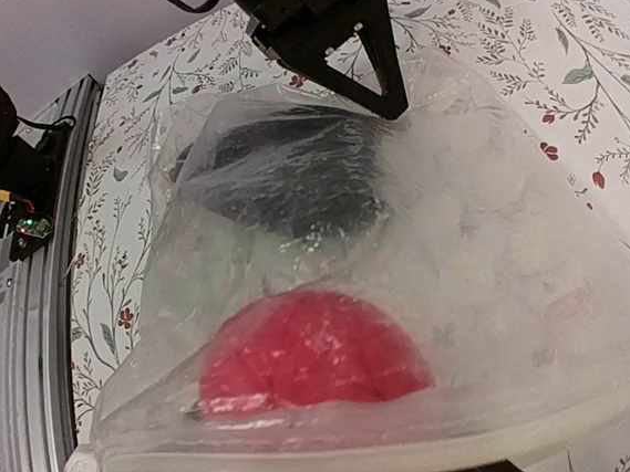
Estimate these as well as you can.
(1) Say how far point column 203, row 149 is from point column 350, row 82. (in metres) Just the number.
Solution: 0.149
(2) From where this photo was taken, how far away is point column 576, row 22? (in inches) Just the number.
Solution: 9.8
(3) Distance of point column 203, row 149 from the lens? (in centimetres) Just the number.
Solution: 29.4
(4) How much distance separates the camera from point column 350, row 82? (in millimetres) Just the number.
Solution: 195
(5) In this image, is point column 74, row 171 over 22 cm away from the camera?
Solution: Yes
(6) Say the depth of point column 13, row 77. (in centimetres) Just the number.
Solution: 43.7
